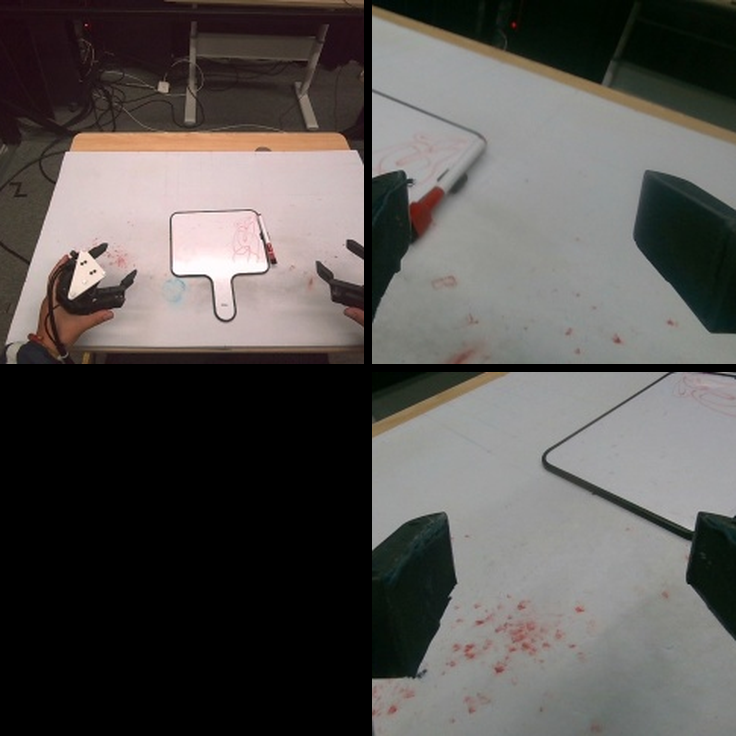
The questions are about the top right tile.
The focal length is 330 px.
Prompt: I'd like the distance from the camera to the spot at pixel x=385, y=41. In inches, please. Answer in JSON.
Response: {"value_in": 17.4}

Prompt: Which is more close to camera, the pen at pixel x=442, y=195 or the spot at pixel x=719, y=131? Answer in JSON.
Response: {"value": "pen at pixel x=442, y=195"}

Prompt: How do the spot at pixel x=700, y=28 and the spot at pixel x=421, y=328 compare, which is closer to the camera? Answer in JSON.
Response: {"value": "spot at pixel x=421, y=328"}

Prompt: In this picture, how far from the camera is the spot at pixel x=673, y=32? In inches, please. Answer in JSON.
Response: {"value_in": 60.1}

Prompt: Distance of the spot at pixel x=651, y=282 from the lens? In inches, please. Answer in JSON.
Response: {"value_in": 9.2}

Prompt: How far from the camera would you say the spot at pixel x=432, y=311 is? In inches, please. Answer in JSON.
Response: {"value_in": 6.8}

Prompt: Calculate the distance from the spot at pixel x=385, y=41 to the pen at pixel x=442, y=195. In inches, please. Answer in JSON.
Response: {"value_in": 13.5}

